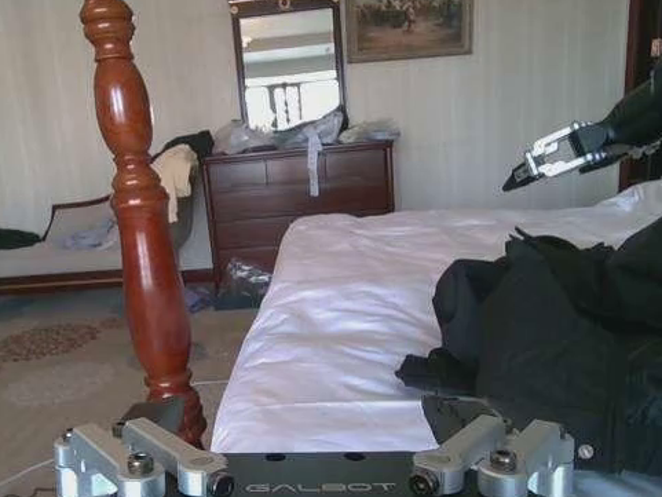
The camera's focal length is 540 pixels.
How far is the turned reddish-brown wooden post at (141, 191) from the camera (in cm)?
80.4
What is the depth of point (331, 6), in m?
3.49
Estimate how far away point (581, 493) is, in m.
0.40
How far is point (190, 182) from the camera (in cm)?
324.2
